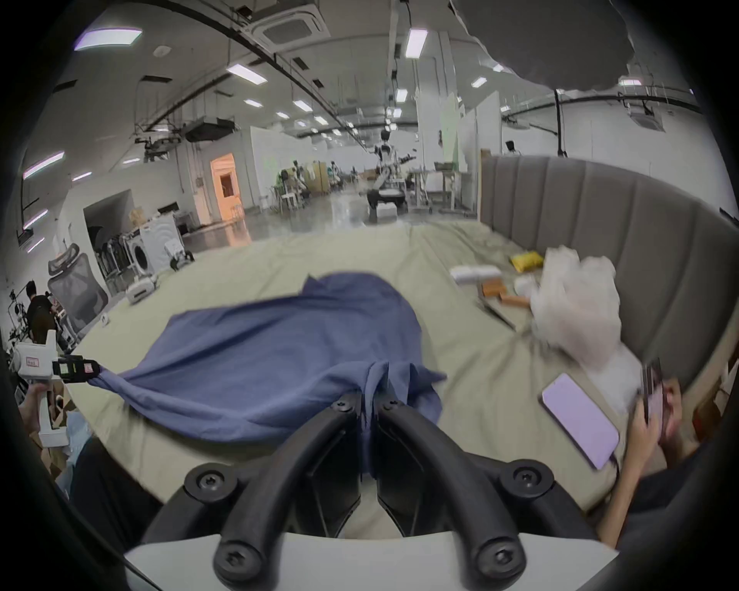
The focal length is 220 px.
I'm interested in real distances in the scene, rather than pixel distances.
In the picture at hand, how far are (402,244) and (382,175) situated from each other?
3571mm

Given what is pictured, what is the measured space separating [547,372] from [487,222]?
2.704 feet

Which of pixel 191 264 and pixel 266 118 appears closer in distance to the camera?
pixel 191 264

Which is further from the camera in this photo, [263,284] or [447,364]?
[263,284]

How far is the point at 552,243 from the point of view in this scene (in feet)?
1.60

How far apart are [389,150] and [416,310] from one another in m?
3.97

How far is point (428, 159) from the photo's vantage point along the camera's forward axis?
476.8cm

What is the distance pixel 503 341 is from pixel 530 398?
12.1cm

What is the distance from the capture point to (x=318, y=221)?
3788mm

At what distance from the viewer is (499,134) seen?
1729 millimetres

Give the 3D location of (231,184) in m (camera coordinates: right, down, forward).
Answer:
(-4.523, -3.643, 5.610)

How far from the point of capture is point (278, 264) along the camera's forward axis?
0.74 metres

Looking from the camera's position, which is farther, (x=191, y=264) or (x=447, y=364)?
(x=191, y=264)

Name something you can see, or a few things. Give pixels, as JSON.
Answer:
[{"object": "phone", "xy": [580, 419]}, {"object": "grey headboard", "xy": [599, 225]}, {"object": "shirt", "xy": [279, 355]}, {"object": "white bag", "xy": [575, 309]}]

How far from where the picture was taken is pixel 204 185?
537.6 centimetres

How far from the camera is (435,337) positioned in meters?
0.37

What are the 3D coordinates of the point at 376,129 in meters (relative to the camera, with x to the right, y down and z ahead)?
(0.207, -5.315, 5.673)

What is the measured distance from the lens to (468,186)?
10.578 feet
